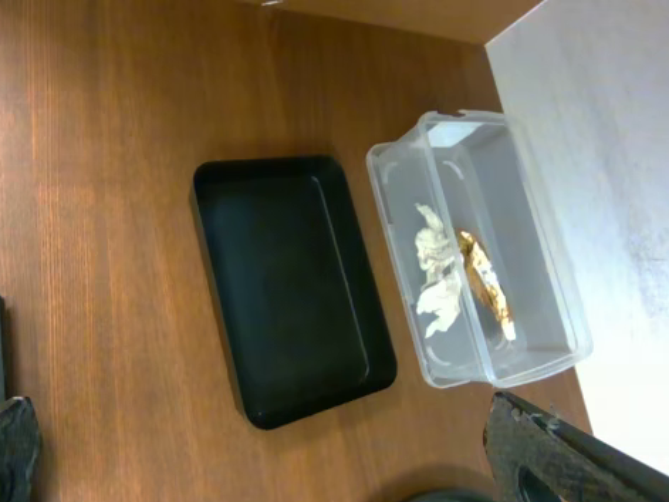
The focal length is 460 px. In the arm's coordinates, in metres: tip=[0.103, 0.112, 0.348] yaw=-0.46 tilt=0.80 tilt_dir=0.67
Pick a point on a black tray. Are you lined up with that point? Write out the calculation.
Black tray: at (289, 263)
Going straight down, the gripper lands at: (102, 384)
Gap right in the picture: about 0.187 m
Gap up in the picture: about 0.133 m
Picture right, in the arm's axes = (cos(yaw), sin(yaw)) = (cos(-0.46), sin(-0.46)) = (0.896, -0.444)
Picture up, in the arm's axes = (-sin(yaw), cos(yaw)) = (0.444, 0.896)
Move = gap right * picture right + gap up * picture up = 0.187 * (0.896, -0.444) + 0.133 * (0.444, 0.896) = (0.227, 0.036) m
Goal = tip + move = (0.103, 0.112) + (0.227, 0.036) = (0.330, 0.148) m
Distance to move = sqrt(0.227^2 + 0.036^2) = 0.230 m
Lined up (within 0.02 m)? 0.230 >= 0.02, so no
